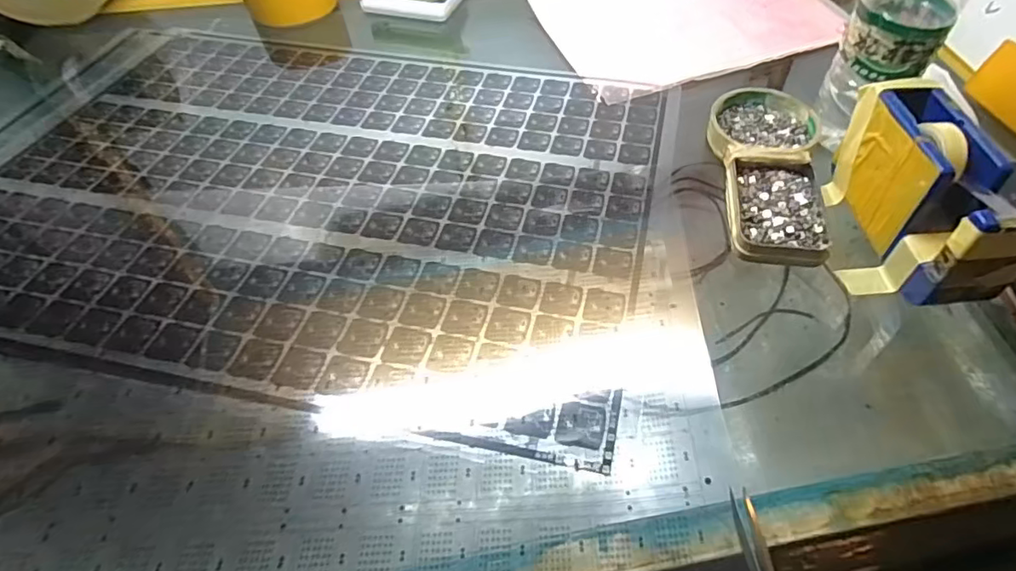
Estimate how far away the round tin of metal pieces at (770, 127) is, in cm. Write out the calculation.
Edges: (706, 129), (817, 117)
Actual size ~ 8.9 cm
Size in the image = sqrt((817 - 706)**2 + (129 - 117)**2) = 112 px
Focal length ~ 550 px
Depth = focal length * actual size / size in the image = 550 * 8.9 / 112 = 43.7 cm
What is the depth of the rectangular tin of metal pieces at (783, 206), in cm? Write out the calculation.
Edges: (779, 149), (779, 264)
Actual size ~ 8.0 cm
Size in the image = 264 - 149 = 115 px
Depth = focal length * actual size / size in the image = 550 * 8.0 / 115 = 38.3 cm
